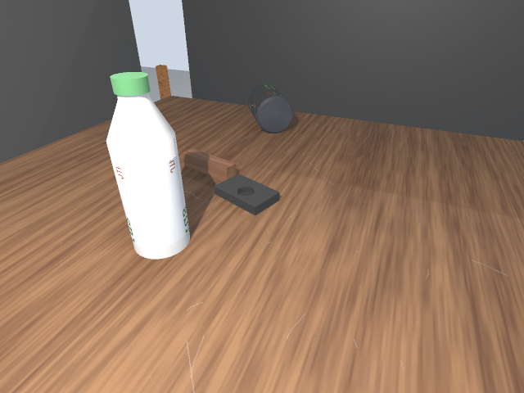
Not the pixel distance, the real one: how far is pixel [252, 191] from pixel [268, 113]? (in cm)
24cm

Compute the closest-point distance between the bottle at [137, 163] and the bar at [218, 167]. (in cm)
12cm

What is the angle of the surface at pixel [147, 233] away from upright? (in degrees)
0 deg

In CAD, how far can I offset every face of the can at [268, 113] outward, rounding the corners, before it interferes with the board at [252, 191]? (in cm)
19cm

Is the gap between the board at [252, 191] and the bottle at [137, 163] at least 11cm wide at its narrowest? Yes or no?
no

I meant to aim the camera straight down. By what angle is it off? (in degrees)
58 deg

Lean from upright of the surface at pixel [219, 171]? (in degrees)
1 deg

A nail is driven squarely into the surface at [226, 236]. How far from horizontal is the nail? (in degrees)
90 deg

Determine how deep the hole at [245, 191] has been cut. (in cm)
1cm

